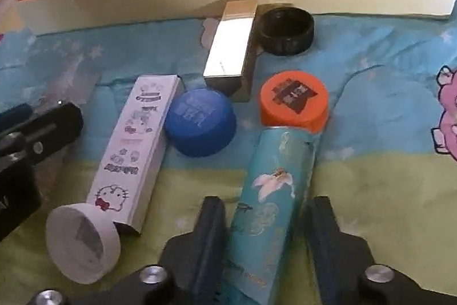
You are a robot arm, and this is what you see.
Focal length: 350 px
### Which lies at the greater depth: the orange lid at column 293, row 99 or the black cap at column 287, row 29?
The black cap

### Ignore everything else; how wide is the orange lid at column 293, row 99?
1.1 inches

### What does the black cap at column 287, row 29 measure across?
1.1 inches

